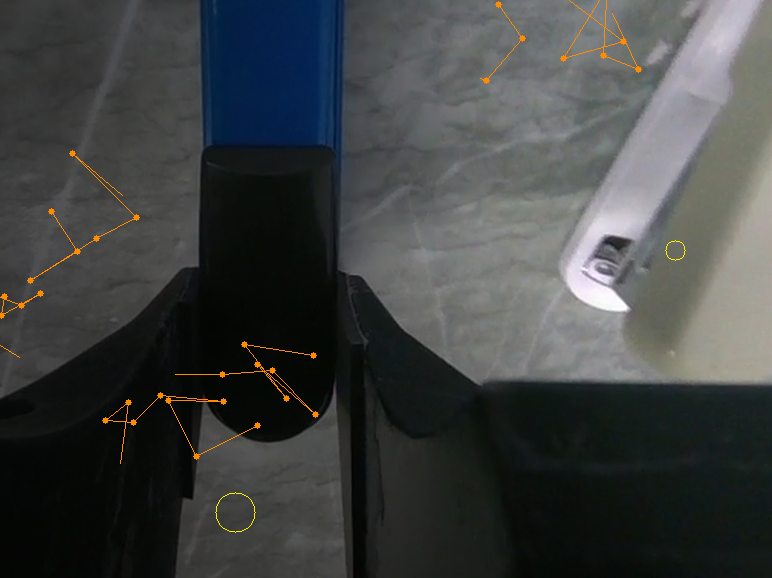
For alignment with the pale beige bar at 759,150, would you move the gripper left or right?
Confirmed: right.
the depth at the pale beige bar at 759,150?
Roughly 13.7 centimetres from the viewpoint.
